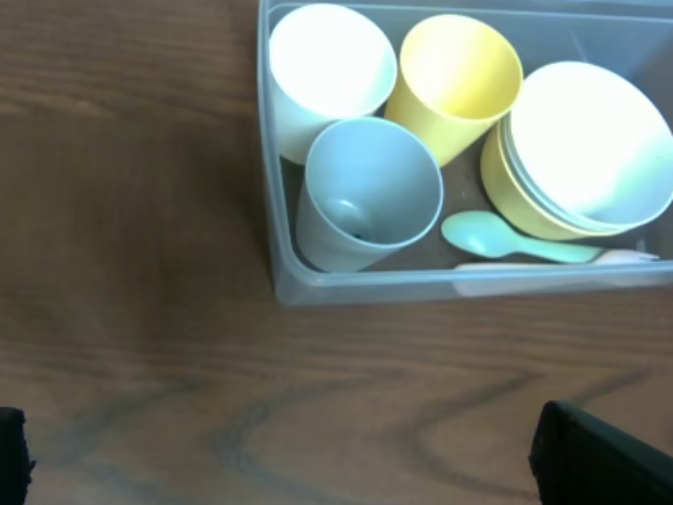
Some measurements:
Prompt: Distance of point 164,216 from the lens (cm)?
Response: About 34.1 centimetres from the camera.

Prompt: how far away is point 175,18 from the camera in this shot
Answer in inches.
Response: About 15.4 inches from the camera.

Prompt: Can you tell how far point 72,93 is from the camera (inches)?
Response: The depth is 13.9 inches.

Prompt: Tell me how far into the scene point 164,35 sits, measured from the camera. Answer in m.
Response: 0.385 metres, roughly.

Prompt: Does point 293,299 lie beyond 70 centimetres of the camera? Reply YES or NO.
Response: NO

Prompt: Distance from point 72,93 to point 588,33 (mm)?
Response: Looks like 360 millimetres.

